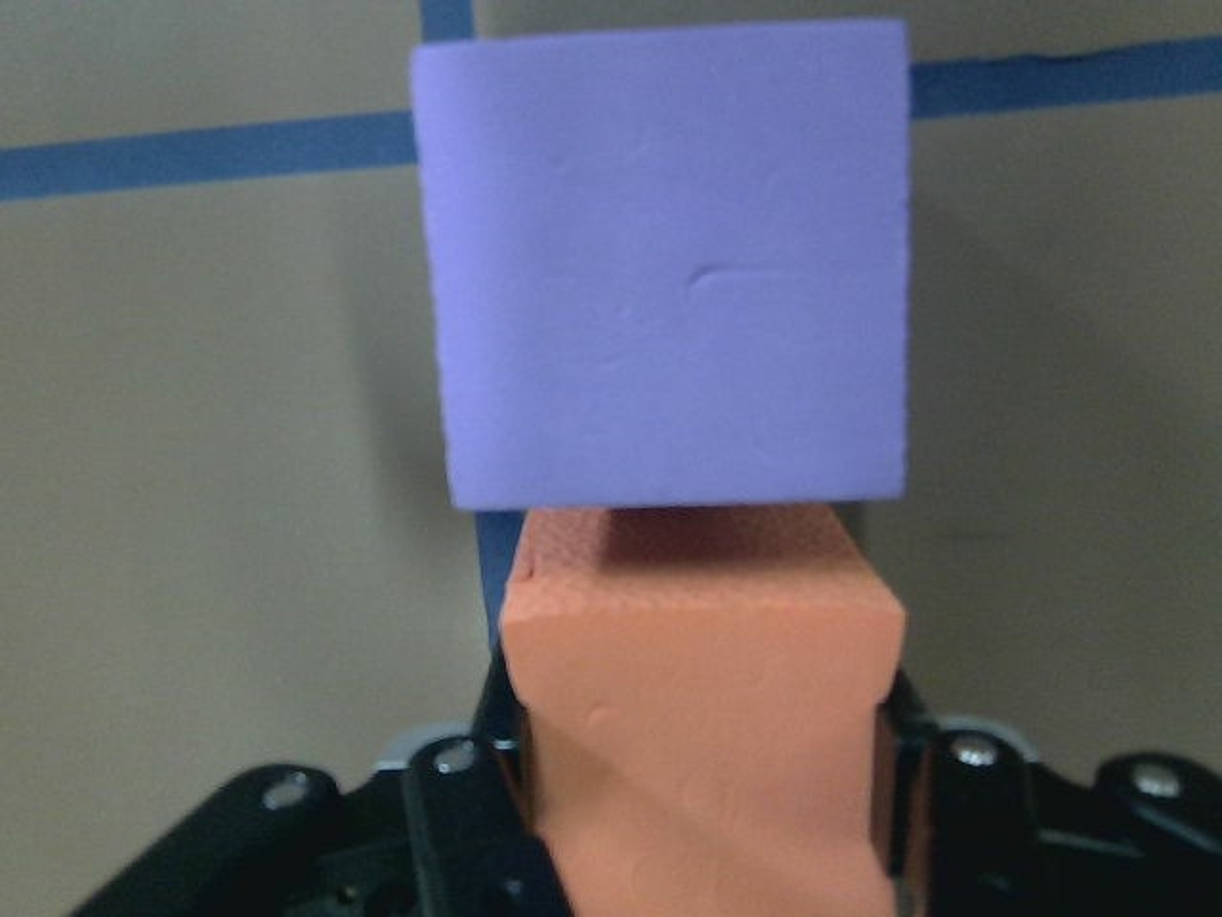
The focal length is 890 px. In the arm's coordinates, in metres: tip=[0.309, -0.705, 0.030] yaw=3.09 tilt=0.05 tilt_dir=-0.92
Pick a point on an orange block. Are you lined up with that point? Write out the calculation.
Orange block: at (697, 709)
Where the gripper would land: (690, 672)
Offset right in the picture ~ 0.001 m
Offset up in the picture ~ 0.006 m (measured in the arm's xy plane; from this camera angle, the point appears below the landing spot)
Picture right, in the arm's axes = (cos(yaw), sin(yaw)) = (cos(3.09), sin(3.09)) = (-0.999, 0.052)
Picture up, in the arm's axes = (-sin(yaw), cos(yaw)) = (-0.052, -0.999)
Move = offset right * picture right + offset up * picture up = 0.001 * (-0.999, 0.052) + 0.006 * (-0.052, -0.999) = (-0.001, -0.006) m
New position = tip + move = (0.309, -0.705) + (-0.001, -0.006) = (0.308, -0.711) m
Distance to move = sqrt((-0.001)**2 + (-0.006)**2) = 0.006 m
Lined up (within 0.02 m)? 0.006 < 0.02, so yes
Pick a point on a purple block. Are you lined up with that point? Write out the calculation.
Purple block: at (669, 258)
Where the gripper would land: (690, 672)
Offset right in the picture ~ -0.003 m
Offset up in the picture ~ 0.070 m
Picture right, in the arm's axes = (cos(yaw), sin(yaw)) = (cos(3.09), sin(3.09)) = (-0.999, 0.052)
Picture up, in the arm's axes = (-sin(yaw), cos(yaw)) = (-0.052, -0.999)
Move = offset right * picture right + offset up * picture up = -0.003 * (-0.999, 0.052) + 0.070 * (-0.052, -0.999) = (-0.001, -0.070) m
New position = tip + move = (0.309, -0.705) + (-0.001, -0.070) = (0.308, -0.775) m
Distance to move = sqrt((-0.001)**2 + (-0.070)**2) = 0.070 m
Lined up (within 0.02 m)? 0.070 >= 0.02, so no
